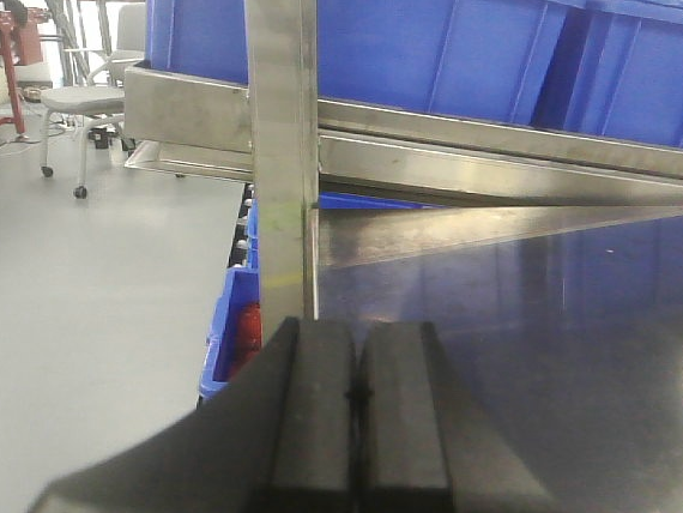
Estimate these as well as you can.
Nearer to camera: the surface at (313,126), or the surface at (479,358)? The surface at (479,358)
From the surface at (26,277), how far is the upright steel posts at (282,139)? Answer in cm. Around 181.9 centimetres
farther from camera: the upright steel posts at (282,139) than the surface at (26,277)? No
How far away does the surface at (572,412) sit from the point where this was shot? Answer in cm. Around 31.6 centimetres
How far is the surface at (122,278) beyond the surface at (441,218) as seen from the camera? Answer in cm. Around 150.1 centimetres
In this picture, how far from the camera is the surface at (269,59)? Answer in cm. Around 53.2 centimetres
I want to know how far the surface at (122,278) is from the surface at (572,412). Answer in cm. Around 196.7 centimetres
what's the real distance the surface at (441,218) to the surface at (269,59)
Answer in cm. Around 22.1 centimetres
